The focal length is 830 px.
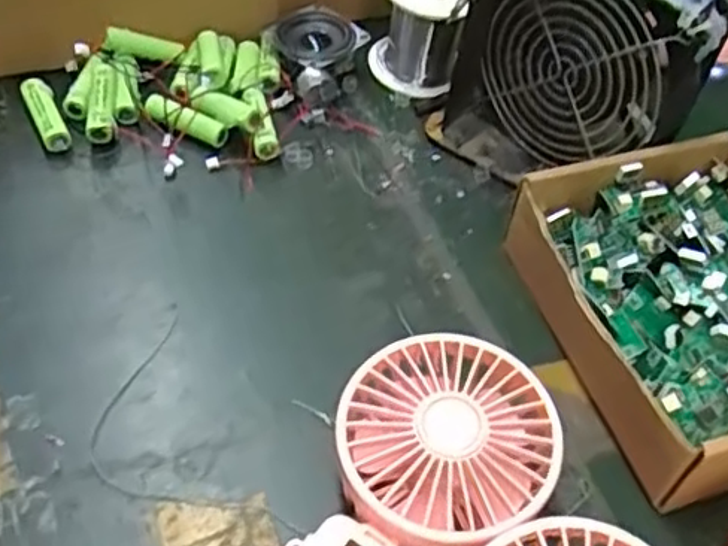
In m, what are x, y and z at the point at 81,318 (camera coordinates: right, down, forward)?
(-0.134, 0.021, 0.398)

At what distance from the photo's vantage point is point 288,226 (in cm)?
44.3

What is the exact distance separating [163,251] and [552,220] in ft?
0.643

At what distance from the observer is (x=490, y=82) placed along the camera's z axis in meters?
0.487

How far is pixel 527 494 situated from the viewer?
0.322 metres

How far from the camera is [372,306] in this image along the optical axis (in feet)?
1.361

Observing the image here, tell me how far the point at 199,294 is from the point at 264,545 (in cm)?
12.7

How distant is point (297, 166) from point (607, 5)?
0.615 feet

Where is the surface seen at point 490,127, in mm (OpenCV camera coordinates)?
(76, -88, 503)

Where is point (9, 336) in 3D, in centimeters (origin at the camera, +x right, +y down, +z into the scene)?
(-16.3, 2.9, 39.0)

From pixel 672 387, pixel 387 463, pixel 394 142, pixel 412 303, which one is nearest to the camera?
pixel 387 463

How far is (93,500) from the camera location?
0.343 metres

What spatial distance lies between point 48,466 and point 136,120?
21.4cm

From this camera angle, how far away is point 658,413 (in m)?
0.337

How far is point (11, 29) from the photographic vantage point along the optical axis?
21.57 inches

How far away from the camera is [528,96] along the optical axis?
0.468 meters

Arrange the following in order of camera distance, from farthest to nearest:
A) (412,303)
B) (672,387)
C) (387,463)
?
1. (412,303)
2. (672,387)
3. (387,463)

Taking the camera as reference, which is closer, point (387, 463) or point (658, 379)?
point (387, 463)

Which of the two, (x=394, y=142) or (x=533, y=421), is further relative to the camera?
(x=394, y=142)

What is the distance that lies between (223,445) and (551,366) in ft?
0.524

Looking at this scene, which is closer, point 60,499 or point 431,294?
point 60,499

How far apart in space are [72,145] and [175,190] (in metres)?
0.065

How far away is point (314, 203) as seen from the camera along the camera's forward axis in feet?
1.494
